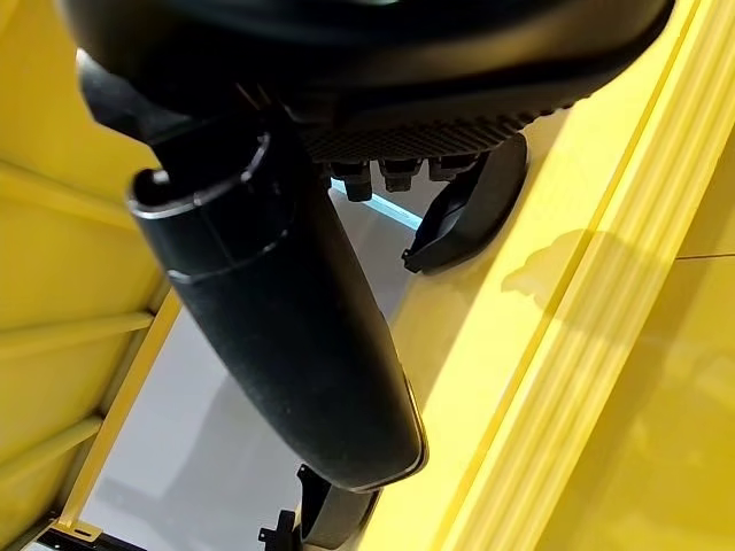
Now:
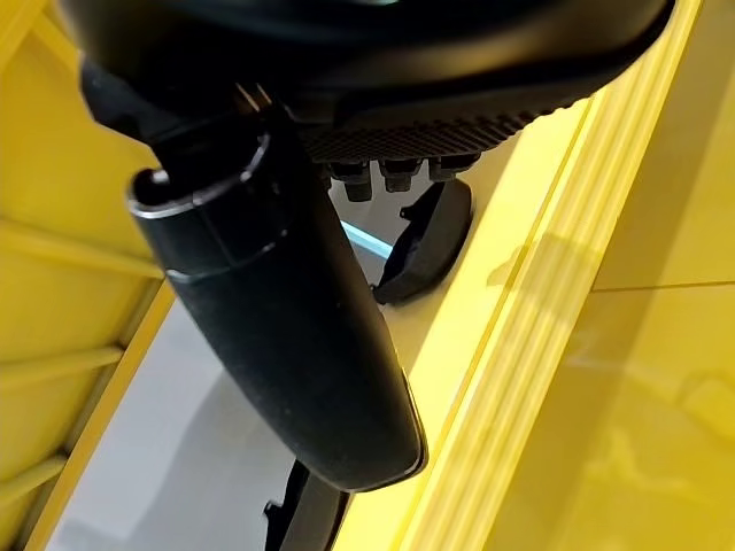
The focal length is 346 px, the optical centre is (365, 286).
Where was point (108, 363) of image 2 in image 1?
[140, 328]
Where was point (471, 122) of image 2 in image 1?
on the gripper
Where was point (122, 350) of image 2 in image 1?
[152, 316]
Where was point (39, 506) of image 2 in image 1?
[76, 466]
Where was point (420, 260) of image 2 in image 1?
[467, 218]
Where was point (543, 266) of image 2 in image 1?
[634, 214]
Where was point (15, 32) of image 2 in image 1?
out of view
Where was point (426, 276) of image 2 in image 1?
[473, 235]
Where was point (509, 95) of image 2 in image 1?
on the gripper
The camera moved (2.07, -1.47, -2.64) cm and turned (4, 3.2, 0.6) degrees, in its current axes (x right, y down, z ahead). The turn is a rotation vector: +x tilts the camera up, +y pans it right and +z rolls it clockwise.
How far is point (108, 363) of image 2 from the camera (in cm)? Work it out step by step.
In image 1: (140, 328)
Lens distortion: small
With the camera's turn undone = (140, 328) rotated by (-4, -3.2, -0.6) degrees = (109, 358)
Disparity in y = 358 - 363 = -5 px, too small to triangulate
Depth ≈ 58.9 cm
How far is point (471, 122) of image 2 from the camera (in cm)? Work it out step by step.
In image 1: it moves with the camera, so can't triangulate
Depth ≈ 6.3 cm
